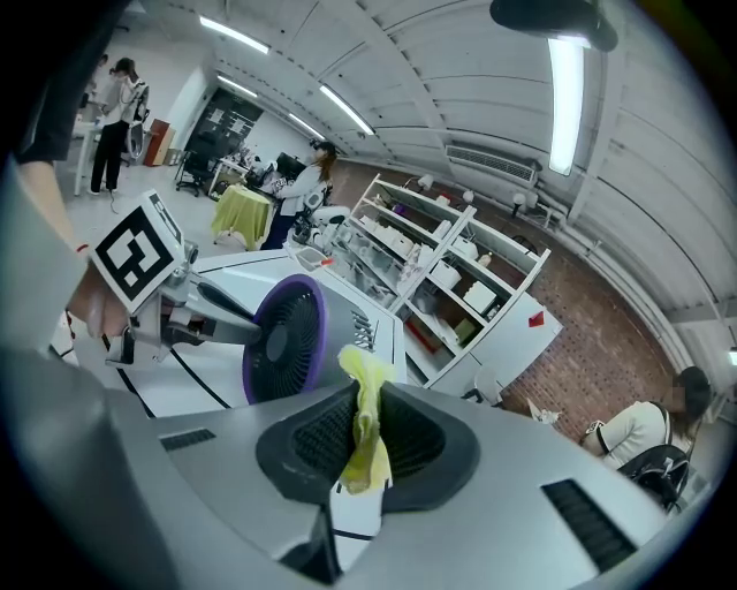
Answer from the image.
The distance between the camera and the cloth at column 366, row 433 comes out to 0.09 m.
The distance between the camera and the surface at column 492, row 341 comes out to 1.54 m.
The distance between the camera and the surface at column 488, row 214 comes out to 2.23 m.
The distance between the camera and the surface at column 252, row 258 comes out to 0.46 m.
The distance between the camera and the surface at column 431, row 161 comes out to 2.88 m.
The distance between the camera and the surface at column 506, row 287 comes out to 1.50 m.
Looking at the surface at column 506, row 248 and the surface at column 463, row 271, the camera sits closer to the surface at column 506, row 248.
